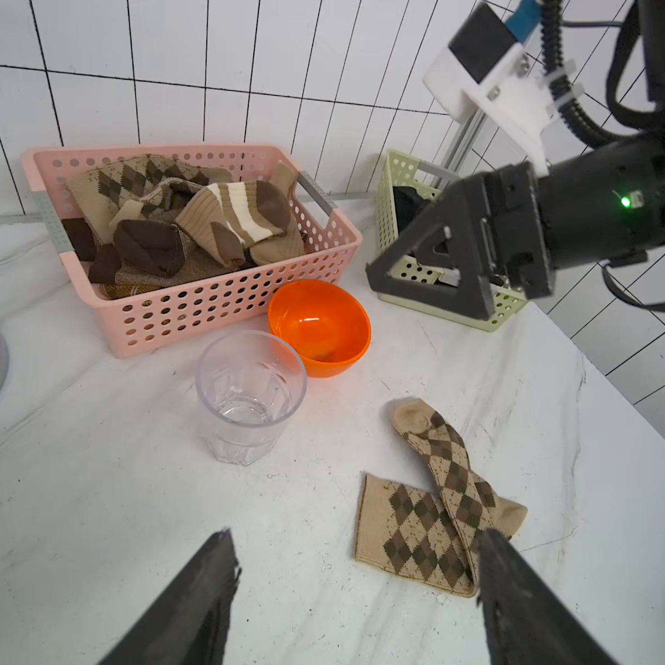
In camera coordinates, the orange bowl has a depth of 434 millimeters.
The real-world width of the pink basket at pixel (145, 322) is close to 293 millimeters.
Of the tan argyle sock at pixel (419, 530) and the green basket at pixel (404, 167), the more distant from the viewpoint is the green basket.
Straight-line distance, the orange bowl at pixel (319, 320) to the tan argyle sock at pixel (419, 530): 227 millimeters.
